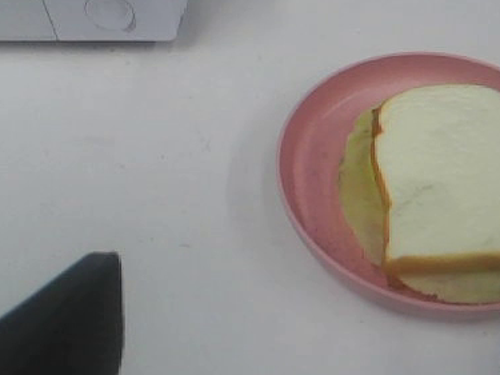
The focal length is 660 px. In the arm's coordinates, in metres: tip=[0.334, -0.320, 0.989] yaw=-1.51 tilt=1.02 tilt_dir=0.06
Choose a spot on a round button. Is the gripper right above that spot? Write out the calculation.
Round button: at (108, 11)
Where the gripper would land: below the image
Error right in the image ≈ -0.149 m
Error up in the image ≈ 0.325 m
Image right, in the arm's axes = (cos(yaw), sin(yaw)) = (cos(-1.51), sin(-1.51)) = (0.061, -0.998)
Image up, in the arm's axes = (-sin(yaw), cos(yaw)) = (0.998, 0.061)
Move = error right · image right + error up · image up = -0.149 · (0.061, -0.998) + 0.325 · (0.998, 0.061) = (0.315, 0.169) m
New position = tip + move = (0.334, -0.320) + (0.315, 0.169) = (0.649, -0.151) m
Length of the move = √(0.315² + 0.169²) = 0.357 m
Lined up (within 0.02 m)? 0.357 ≥ 0.02, so no
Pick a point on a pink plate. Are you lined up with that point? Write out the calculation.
Pink plate: at (312, 142)
Where the gripper would land: below the image
Error right in the image ≈ 0.004 m
Error up in the image ≈ 0.224 m
Image right, in the arm's axes = (cos(yaw), sin(yaw)) = (cos(-1.51), sin(-1.51)) = (0.061, -0.998)
Image up, in the arm's axes = (-sin(yaw), cos(yaw)) = (0.998, 0.061)
Move = error right · image right + error up · image up = 0.004 · (0.061, -0.998) + 0.224 · (0.998, 0.061) = (0.224, 0.010) m
New position = tip + move = (0.334, -0.320) + (0.224, 0.010) = (0.558, -0.310) m
Length of the move = √(0.224² + 0.010²) = 0.224 m
Lined up (within 0.02 m)? 0.224 ≥ 0.02, so no
